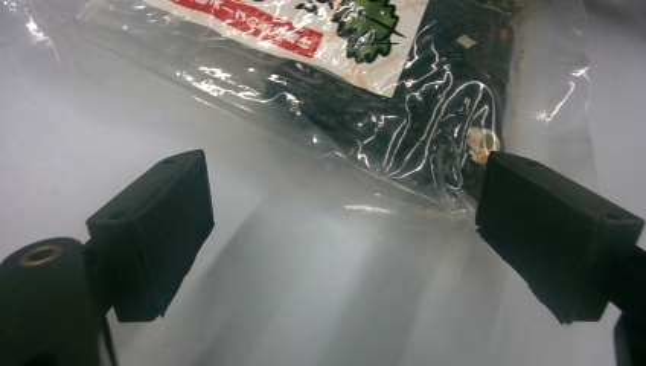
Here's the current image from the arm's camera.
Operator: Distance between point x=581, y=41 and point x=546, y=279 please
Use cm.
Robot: I'd say 21.8 cm.
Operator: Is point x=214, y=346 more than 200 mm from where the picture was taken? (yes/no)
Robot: No.
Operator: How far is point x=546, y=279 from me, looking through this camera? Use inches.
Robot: I'd say 2.9 in.
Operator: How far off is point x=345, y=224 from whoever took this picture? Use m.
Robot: Approximately 0.121 m.
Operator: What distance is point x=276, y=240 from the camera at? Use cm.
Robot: I'd say 11.4 cm.
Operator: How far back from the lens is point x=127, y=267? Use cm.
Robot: I'd say 6.4 cm.
